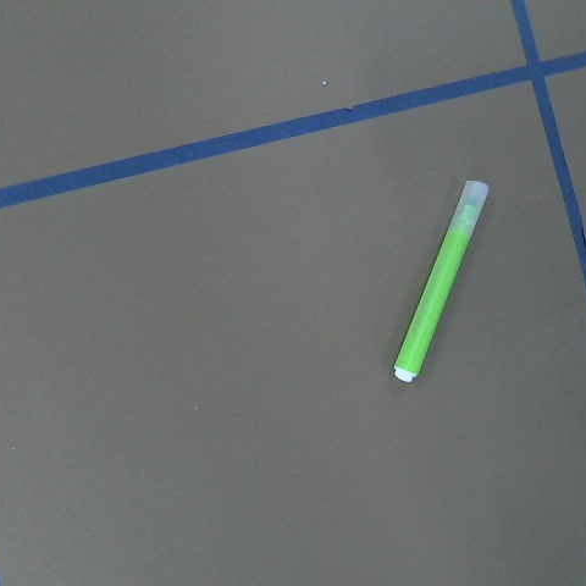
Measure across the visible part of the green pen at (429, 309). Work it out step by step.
Physical span: about 13.4 cm
Opposite edges: (402, 380), (478, 182)
Span in the image = sqrt((478 - 402)^2 + (380 - 182)^2) = 212 px
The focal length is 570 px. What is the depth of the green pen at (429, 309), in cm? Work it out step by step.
Depth = focal length * physical span / span in the image = 570 * 13.4 / 212 = 36.0 cm
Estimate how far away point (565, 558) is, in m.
0.392
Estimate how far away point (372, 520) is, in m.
0.357
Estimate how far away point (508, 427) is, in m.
0.379
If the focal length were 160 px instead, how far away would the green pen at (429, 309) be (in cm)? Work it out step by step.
Depth = focal length * physical span / span in the image = 160 * 13.4 / 212 = 10.1 cm
